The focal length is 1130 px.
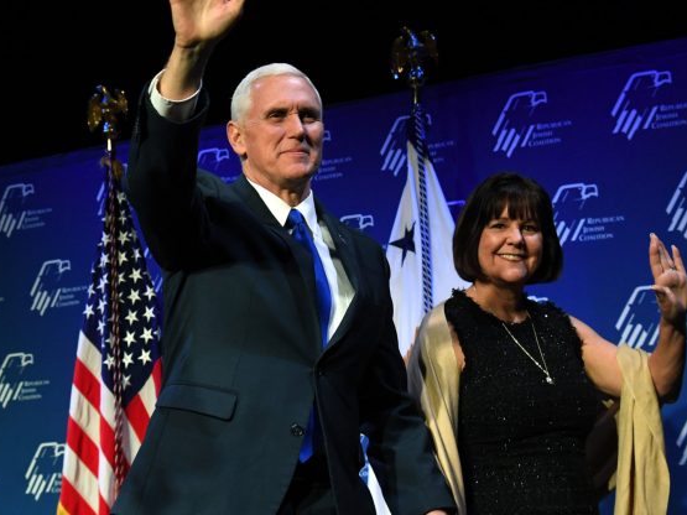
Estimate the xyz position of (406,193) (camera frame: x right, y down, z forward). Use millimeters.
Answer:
(234, -237, 4205)

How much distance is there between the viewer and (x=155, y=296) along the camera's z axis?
4549mm

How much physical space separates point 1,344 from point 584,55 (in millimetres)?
3146

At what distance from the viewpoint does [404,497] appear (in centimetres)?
226

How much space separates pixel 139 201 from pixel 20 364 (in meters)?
3.91

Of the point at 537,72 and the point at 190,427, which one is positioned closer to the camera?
the point at 190,427

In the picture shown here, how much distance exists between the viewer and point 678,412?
3.87m

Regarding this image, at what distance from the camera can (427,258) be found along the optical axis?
13.3 ft

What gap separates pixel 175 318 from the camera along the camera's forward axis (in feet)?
6.84

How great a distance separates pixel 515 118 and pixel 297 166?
7.67 feet

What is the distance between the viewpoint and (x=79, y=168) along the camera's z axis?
18.2 ft

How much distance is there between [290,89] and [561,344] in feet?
3.67

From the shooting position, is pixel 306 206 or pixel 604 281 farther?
pixel 604 281

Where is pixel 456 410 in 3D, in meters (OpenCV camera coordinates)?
(0.29, 0.39, 2.87)

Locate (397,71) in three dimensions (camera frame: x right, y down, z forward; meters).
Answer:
(0.20, -0.68, 4.15)

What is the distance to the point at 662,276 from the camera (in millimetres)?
2772

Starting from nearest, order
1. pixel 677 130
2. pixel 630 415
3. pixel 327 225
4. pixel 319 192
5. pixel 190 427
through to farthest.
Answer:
pixel 190 427, pixel 327 225, pixel 630 415, pixel 677 130, pixel 319 192

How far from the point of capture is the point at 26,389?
5470 mm

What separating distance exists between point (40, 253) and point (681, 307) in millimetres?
3634

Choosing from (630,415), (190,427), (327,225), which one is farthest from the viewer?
(630,415)

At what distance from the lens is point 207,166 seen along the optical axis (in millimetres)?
5165

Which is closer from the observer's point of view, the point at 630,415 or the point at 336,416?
the point at 336,416

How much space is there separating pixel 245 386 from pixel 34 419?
146 inches
